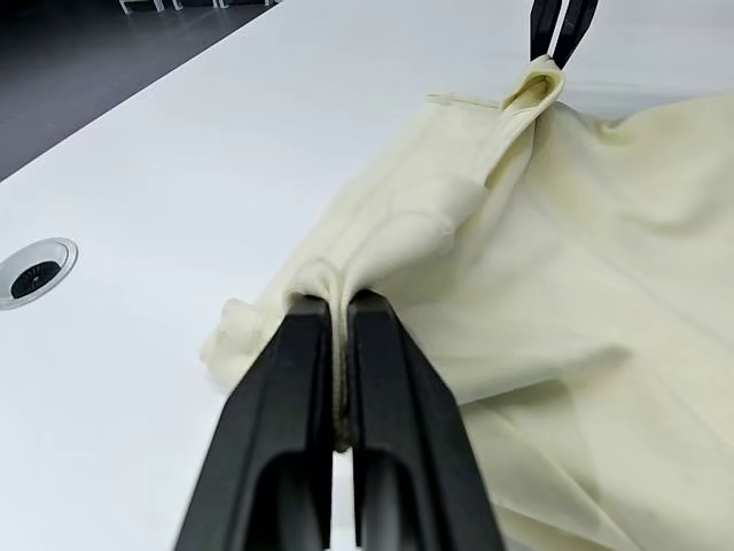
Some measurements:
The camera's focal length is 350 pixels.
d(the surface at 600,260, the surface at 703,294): 43 mm
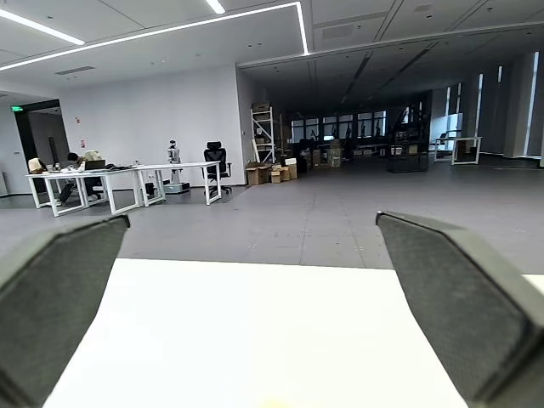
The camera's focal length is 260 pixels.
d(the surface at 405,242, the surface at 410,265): 7 mm
